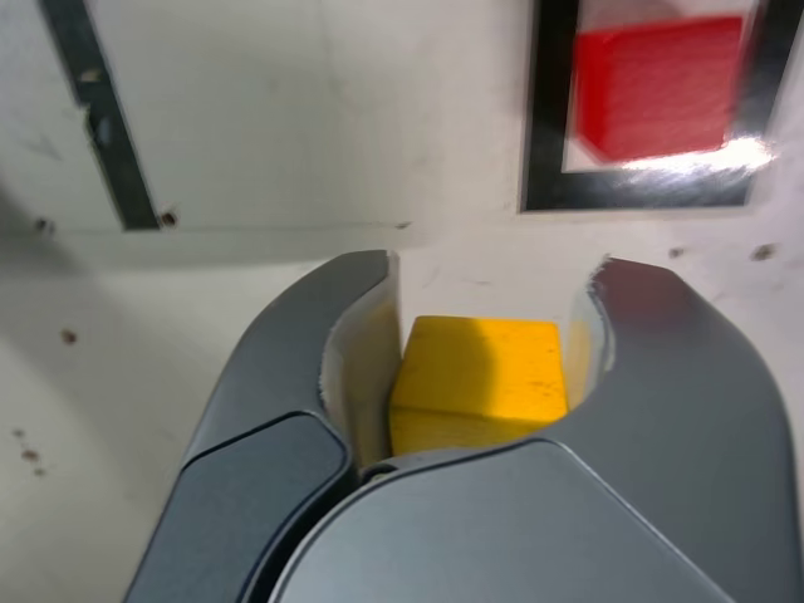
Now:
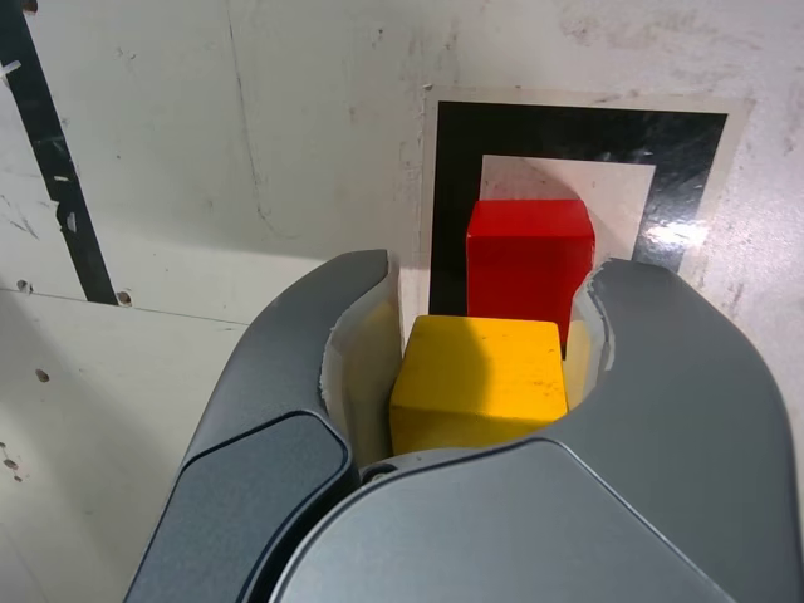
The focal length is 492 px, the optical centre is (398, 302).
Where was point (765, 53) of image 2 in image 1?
out of view
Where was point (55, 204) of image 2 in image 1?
[83, 111]
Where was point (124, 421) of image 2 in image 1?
[169, 374]
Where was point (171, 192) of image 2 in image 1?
[227, 75]
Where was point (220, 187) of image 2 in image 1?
[286, 60]
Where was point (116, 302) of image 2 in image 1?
[157, 226]
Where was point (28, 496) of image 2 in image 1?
[53, 489]
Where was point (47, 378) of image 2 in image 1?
[73, 339]
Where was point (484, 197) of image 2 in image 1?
[585, 31]
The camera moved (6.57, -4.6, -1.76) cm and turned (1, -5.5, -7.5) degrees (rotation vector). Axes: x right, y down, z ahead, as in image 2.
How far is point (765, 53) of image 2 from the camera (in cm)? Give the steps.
Same point in image 1: out of view, so can't triangulate
Estimated depth ≈ 15.1 cm
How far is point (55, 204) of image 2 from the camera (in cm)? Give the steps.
Same point in image 1: (83, 111)
Lens distortion: small
Corrected for the turn = (83, 111) rotated by (-1, 5.5, 7.5) degrees = (173, 96)
Parallax in x = 173 − 55 = 118 px
Pixels from centre = 173 − 398 = -225 px
Depth = (focal length × move right − pixels from centre × move ahead) ÷ parallax = (492 × 6.57 − (-225) × (-1.76)) ÷ 118 = (3232.44 − 396) ÷ 118 = 2836.44 ÷ 118 = 24.0 cm
